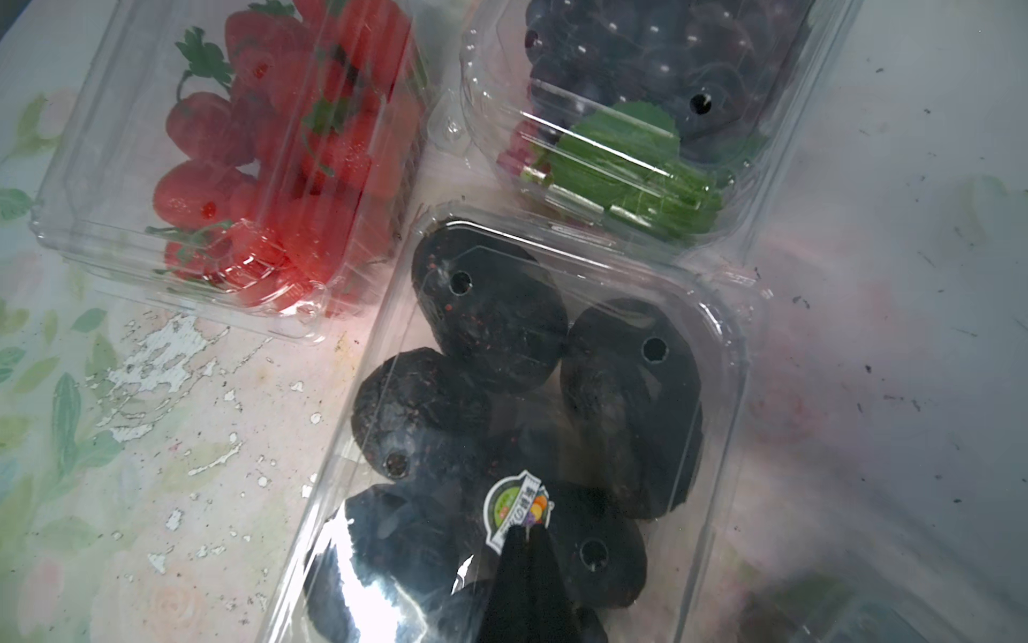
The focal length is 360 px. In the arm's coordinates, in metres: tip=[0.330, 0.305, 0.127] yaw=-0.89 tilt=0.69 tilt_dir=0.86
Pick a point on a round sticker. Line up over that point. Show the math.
Round sticker: pixel (517, 503)
Where the gripper would land: (533, 510)
Gap right in the picture ≈ -0.005 m
Gap up in the picture ≈ 0.002 m
Picture right, in the arm's axes = (cos(yaw), sin(yaw)) = (cos(-0.89), sin(-0.89)) = (0.629, -0.777)
Picture up, in the arm's axes = (-sin(yaw), cos(yaw)) = (0.777, 0.629)
Move = gap right · picture right + gap up · picture up = -0.005 · (0.629, -0.777) + 0.002 · (0.777, 0.629) = (-0.002, 0.005) m
Goal = tip + move = (0.330, 0.305) + (-0.002, 0.005) = (0.328, 0.310) m
Length of the move = √((-0.002)² + 0.005²) = 0.005 m
Already lined up (within 0.02 m)? 0.005 < 0.02, so yes
